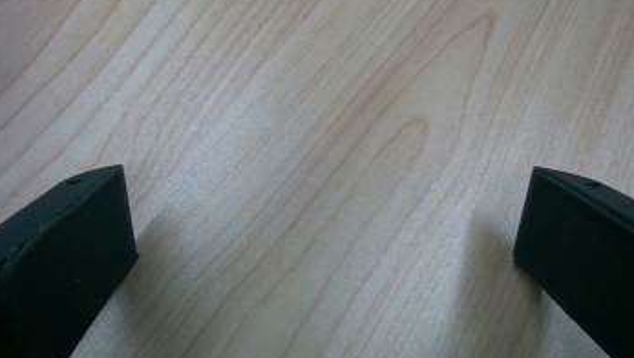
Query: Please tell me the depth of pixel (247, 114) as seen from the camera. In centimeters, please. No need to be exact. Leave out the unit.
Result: 11
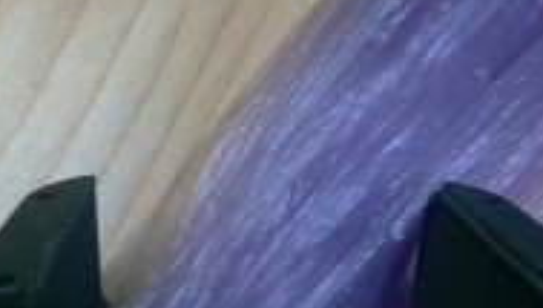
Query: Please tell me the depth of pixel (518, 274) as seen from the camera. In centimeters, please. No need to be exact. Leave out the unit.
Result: 7
